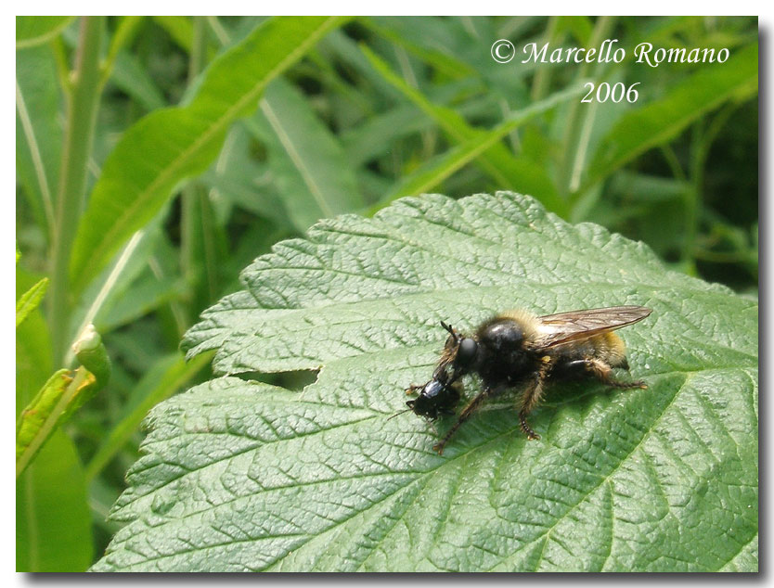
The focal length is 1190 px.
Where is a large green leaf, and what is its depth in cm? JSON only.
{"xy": [489, 471], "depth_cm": 10.6}
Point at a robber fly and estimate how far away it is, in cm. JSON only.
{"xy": [531, 358], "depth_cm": 11.0}
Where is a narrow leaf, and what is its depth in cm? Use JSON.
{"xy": [184, 139], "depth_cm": 15.1}
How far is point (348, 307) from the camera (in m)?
0.117
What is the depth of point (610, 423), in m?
0.108
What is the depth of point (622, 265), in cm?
12.6
